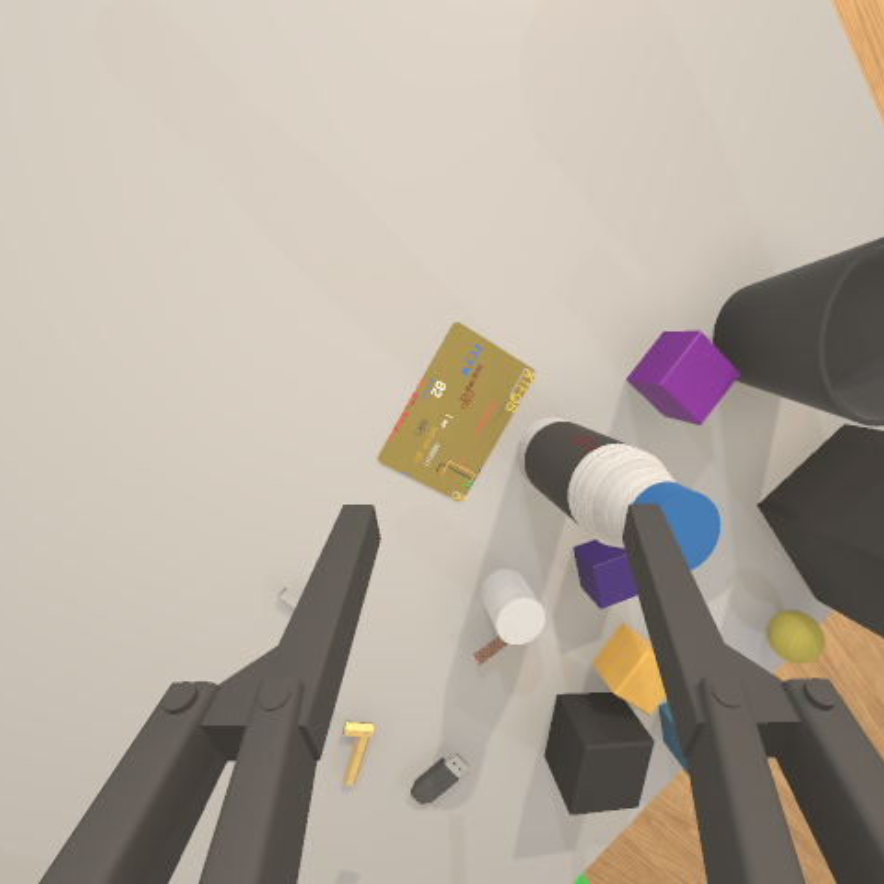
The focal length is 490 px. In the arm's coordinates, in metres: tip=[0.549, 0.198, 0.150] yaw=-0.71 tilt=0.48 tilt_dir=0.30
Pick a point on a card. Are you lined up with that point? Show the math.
Card: at (457, 413)
Spot straight below the gripper: (427, 423)
Offset right in the image ≈ 0.016 m
Offset up in the image ≈ 0.004 m
Image right, in the arm's axes = (cos(yaw), sin(yaw)) = (cos(-0.71), sin(-0.71)) = (0.758, -0.652)
Image up, in the arm's axes = (-sin(yaw), cos(yaw)) = (0.652, 0.758)
Move = offset right × image right + offset up × image up = 0.016 × (0.758, -0.652) + 0.004 × (0.652, 0.758) = (0.015, -0.007) m
New position = tip + move = (0.549, 0.198) + (0.015, -0.007) = (0.564, 0.191) m
Distance to move = √(0.015² + (-0.007)²) = 0.017 m
Lined up (within 0.02 m)? 0.017 < 0.02, so yes
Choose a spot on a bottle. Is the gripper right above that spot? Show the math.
Bottle: at (610, 485)
Spot straight below the gripper: (427, 423)
Offset right in the image ≈ 0.058 m
Offset up in the image ≈ -0.011 m
Image right, in the arm's axes = (cos(yaw), sin(yaw)) = (cos(-0.71), sin(-0.71)) = (0.758, -0.652)
Image up, in the arm's axes = (-sin(yaw), cos(yaw)) = (0.652, 0.758)
Move = offset right × image right + offset up × image up = 0.058 × (0.758, -0.652) + (-0.011) × (0.652, 0.758) = (0.037, -0.046) m
New position = tip + move = (0.549, 0.198) + (0.037, -0.046) = (0.586, 0.152) m
Distance to move = √(0.037² + (-0.046)²) = 0.059 m
Lined up (within 0.02 m)? 0.059 ≥ 0.02, so no
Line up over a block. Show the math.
Block: at (604, 573)
Spot straight below the gripper: (427, 423)
Offset right in the image ≈ 0.095 m
Offset up in the image ≈ -0.087 m
Image right, in the arm's axes = (cos(yaw), sin(yaw)) = (cos(-0.71), sin(-0.71)) = (0.758, -0.652)
Image up, in the arm's axes = (-sin(yaw), cos(yaw)) = (0.652, 0.758)
Move = offset right × image right + offset up × image up = 0.095 × (0.758, -0.652) + (-0.087) × (0.652, 0.758) = (0.015, -0.128) m
New position = tip + move = (0.549, 0.198) + (0.015, -0.128) = (0.564, 0.070) m
Distance to move = √(0.015² + (-0.128)²) = 0.129 m
Lined up before the move (within 0.02 m)? 0.129 ≥ 0.02, so no
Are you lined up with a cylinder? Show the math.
Cylinder: at (512, 606)
Spot straight below the gripper: (427, 423)
Offset right in the image ≈ 0.037 m
Offset up in the image ≈ -0.096 m
Image right, in the arm's axes = (cos(yaw), sin(yaw)) = (cos(-0.71), sin(-0.71)) = (0.758, -0.652)
Image up, in the arm's axes = (-sin(yaw), cos(yaw)) = (0.652, 0.758)
Move = offset right × image right + offset up × image up = 0.037 × (0.758, -0.652) + (-0.096) × (0.652, 0.758) = (-0.035, -0.097) m
New position = tip + move = (0.549, 0.198) + (-0.035, -0.097) = (0.514, 0.101) m
Distance to move = √((-0.035)² + (-0.097)²) = 0.103 m
Lined up (within 0.02 m)? 0.103 ≥ 0.02, so no
